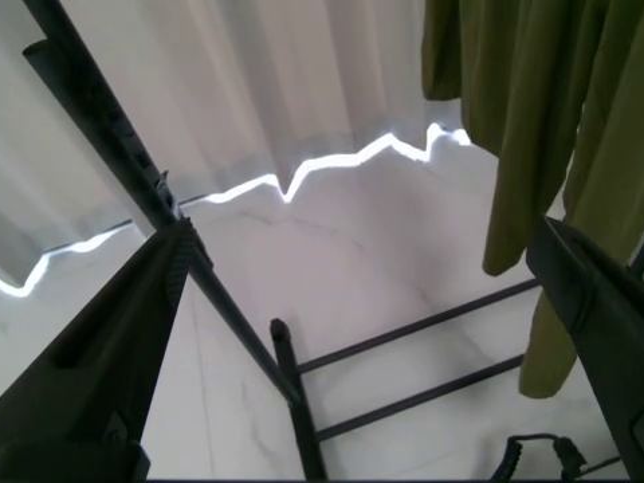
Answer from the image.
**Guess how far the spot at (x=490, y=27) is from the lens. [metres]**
0.390 metres

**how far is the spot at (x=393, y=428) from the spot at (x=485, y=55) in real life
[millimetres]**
654 millimetres

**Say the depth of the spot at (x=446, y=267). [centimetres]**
100.1 centimetres

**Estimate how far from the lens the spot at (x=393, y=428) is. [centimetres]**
80.3 centimetres

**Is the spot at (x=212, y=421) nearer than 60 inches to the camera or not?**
Yes

